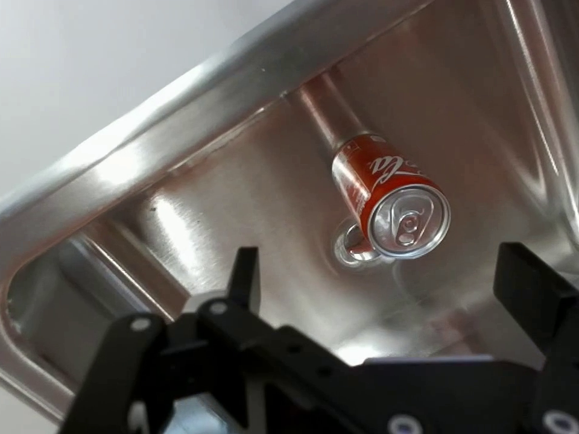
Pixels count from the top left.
Operator: Along the viewing direction, how far away is the can at <389, 192>?
Robot: The depth at the can at <389, 192> is 0.267 m.
Operator: What is the distance between the drain at <347, 245> and the spot at pixel <318, 35>, measured point to point?
Robot: Straight-line distance, the drain at <347, 245> to the spot at pixel <318, 35>: 0.219 m.
Operator: how far the can at <389, 192> from the spot at pixel <44, 334>
Robot: The segment joining the can at <389, 192> and the spot at pixel <44, 334> has a length of 0.241 m.
Operator: So how far away from us is the spot at pixel <272, 361> in this picture?
Robot: Along the camera's viewing axis, the spot at pixel <272, 361> is 0.089 m out.
Operator: depth check: the drain at <347, 245> beyond the spot at pixel <377, 43>? Return a boolean.
Robot: True
Operator: I'd like the distance from the camera to the spot at pixel <572, 323>.
Robot: In this image, the depth of the spot at pixel <572, 323> is roughly 0.099 m.
Operator: The spot at pixel <318, 35> closer than the spot at pixel <407, 253>? Return a boolean.
Robot: True
Operator: How far away does the spot at pixel <516, 307> sit from the point where this was shot?
Robot: The spot at pixel <516, 307> appears at a camera distance of 0.145 m.
